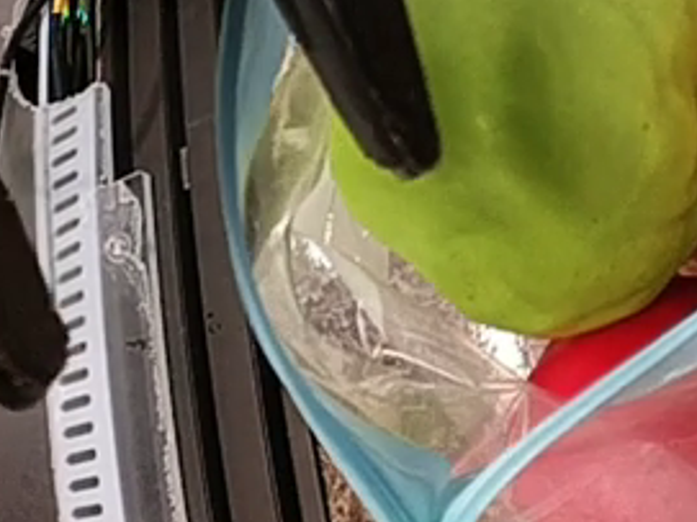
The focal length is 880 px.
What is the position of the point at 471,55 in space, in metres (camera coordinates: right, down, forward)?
(0.016, -0.027, 0.113)

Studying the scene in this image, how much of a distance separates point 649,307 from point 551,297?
0.022 m

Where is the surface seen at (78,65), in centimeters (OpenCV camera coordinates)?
(-12.7, -8.8, 39.1)

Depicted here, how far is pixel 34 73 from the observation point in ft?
1.346

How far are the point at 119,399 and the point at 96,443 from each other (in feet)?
0.070

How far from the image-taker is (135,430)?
1.066 feet

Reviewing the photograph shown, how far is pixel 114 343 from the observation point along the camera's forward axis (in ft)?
1.110

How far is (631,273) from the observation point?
126mm

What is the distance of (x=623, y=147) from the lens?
0.115 metres

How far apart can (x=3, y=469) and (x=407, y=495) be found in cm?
32.5

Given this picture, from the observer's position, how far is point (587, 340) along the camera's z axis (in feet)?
0.458

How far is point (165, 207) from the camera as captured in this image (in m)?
0.339

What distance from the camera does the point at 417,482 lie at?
3.36 inches

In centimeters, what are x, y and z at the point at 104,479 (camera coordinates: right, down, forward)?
(-9.5, 8.6, 32.9)

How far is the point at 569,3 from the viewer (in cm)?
11.4
